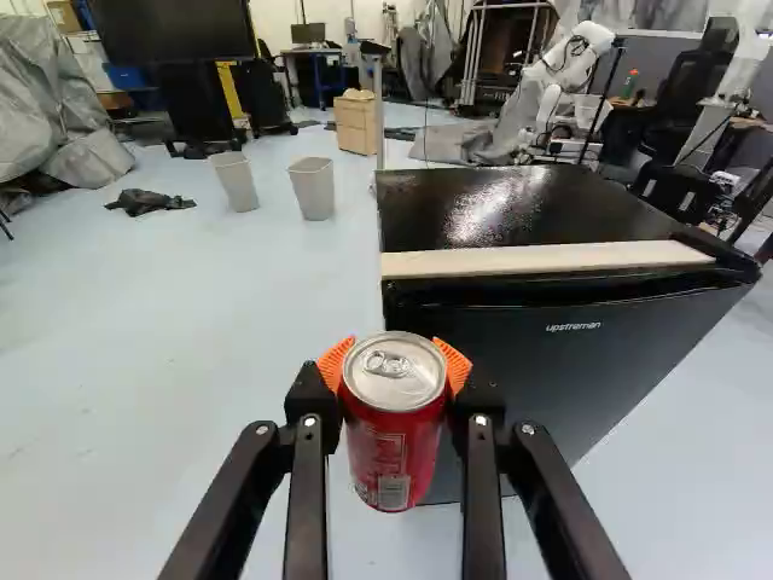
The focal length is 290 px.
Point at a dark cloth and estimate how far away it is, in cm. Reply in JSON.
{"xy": [138, 202], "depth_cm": 227.9}
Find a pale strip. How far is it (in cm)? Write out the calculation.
Location: (654, 253)
Edge pixels: (381, 266), (700, 251)
Span in the image = sqrt((700 - 381)^2 + (266 - 251)^2) = 319 px
Real span: about 42.5 cm
Depth = focal length * real span / span in the image = 290 * 42.5 / 319 = 38.6 cm
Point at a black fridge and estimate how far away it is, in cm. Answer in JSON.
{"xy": [577, 343], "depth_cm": 38.8}
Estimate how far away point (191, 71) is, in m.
3.001
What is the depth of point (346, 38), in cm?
622.5
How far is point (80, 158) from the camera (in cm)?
267.0
